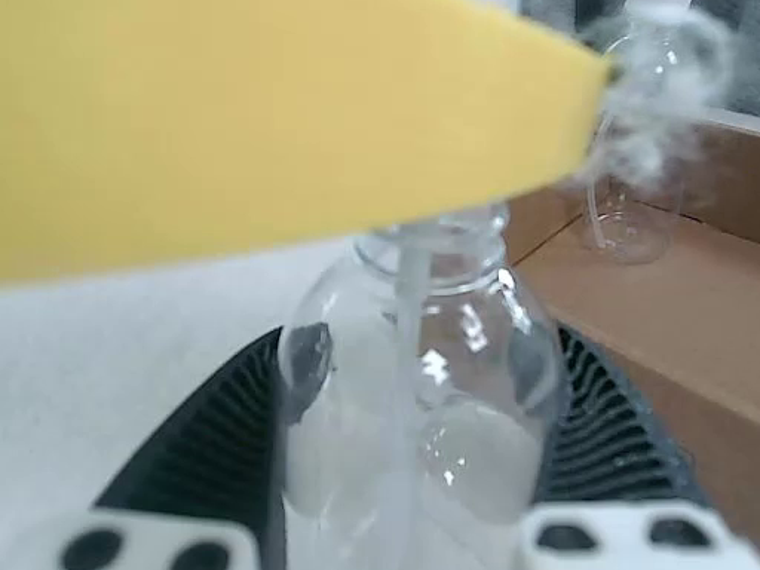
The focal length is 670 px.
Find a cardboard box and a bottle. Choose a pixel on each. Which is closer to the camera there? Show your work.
Cardboard box: at (750, 334), depth: about 28.8 cm
Bottle: at (483, 383), depth: about 9.6 cm
Compare the depths: 9.6 < 28.8
Answer: bottle
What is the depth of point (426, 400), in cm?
9.6
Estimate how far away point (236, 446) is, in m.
0.092
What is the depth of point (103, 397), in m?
0.286
